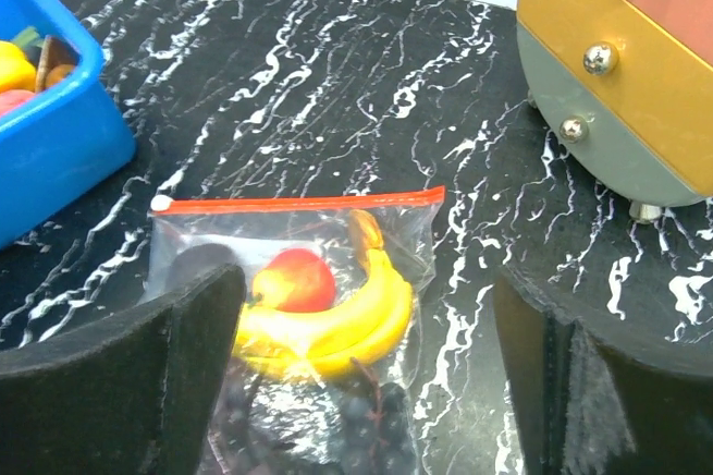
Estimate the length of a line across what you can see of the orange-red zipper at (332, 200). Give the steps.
True size ≈ 27.3 cm
Edge pixels: (158, 210), (444, 195)
Size in pixels = sqrt((444 - 158)^2 + (210 - 195)^2) = 286 px
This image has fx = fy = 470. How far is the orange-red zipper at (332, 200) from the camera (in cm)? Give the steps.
Distance = focal length * true size / size in pixels = 470 * 27.3 / 286 = 44.9 cm
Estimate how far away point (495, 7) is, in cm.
56.4
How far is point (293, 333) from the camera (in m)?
0.320
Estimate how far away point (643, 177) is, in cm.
35.3
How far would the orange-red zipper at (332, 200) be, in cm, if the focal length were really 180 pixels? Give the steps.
Distance = focal length * true size / size in pixels = 180 * 27.3 / 286 = 17.2 cm
